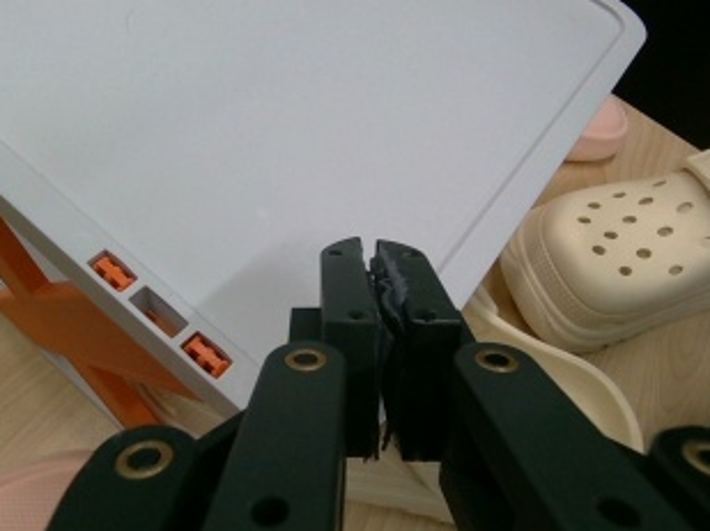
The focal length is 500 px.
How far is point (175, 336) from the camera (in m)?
0.10
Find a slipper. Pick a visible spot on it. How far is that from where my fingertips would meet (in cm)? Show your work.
Where the fingertips would meet: pixel (364, 304), depth: about 11.2 cm
Slipper: pixel (635, 254), depth: about 29.5 cm
Forward = object depth - fingertip depth = 29.5 - 11.2 = 18.3 cm
Right of the fingertips: about 18.0 cm
Down from the fingertips: about -1.9 cm
Distance = sqrt(forward^2 + right^2 + down^2) = sqrt(18.3^2 + 18.0^2 + (-1.9)^2) = 25.7 cm
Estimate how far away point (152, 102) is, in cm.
13.2
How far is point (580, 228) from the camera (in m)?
0.30
